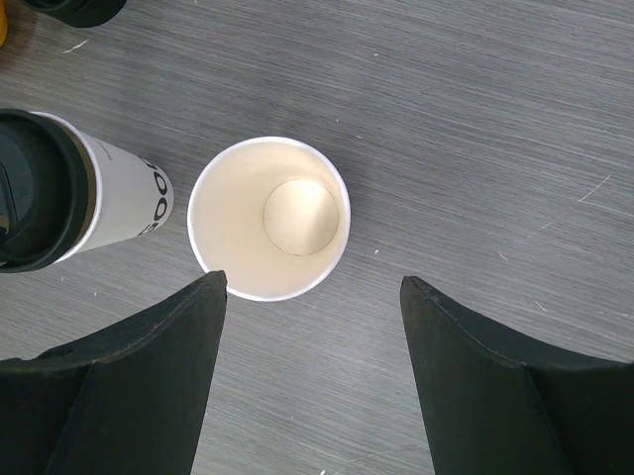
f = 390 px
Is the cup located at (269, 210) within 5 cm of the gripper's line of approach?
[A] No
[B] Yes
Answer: A
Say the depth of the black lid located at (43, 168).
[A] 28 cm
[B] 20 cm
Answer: B
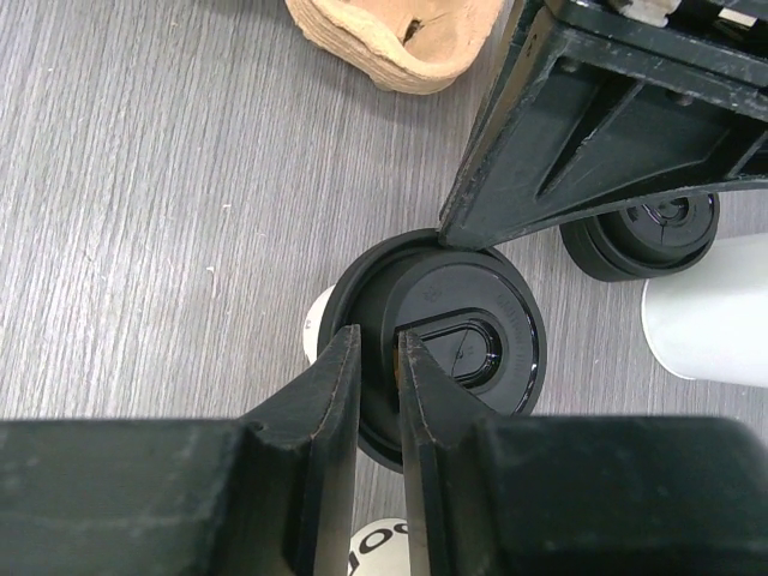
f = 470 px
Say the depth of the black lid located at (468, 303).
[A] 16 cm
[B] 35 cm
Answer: A
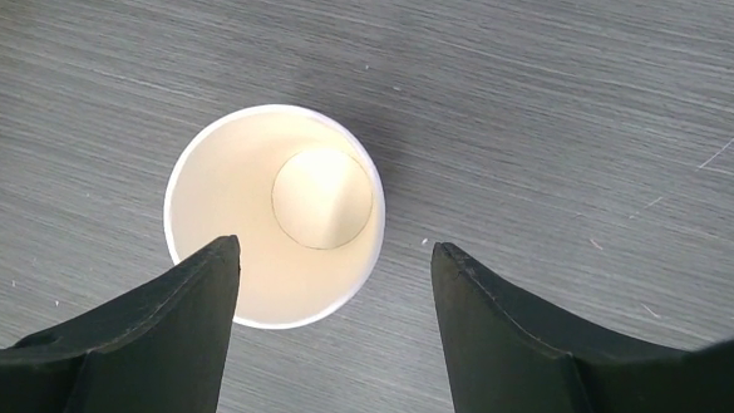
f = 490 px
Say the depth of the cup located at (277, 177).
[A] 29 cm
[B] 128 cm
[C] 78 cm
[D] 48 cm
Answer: A
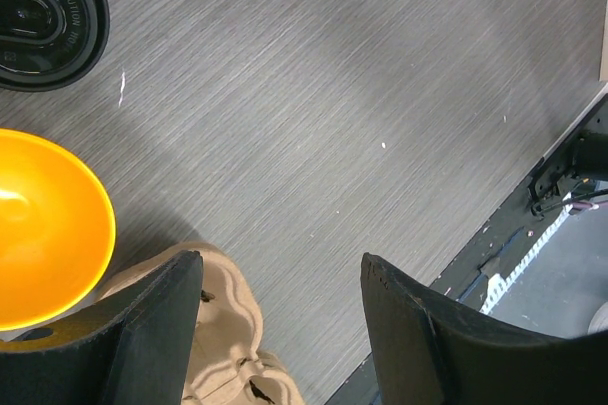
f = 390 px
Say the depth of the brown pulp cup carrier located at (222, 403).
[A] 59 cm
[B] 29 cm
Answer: B
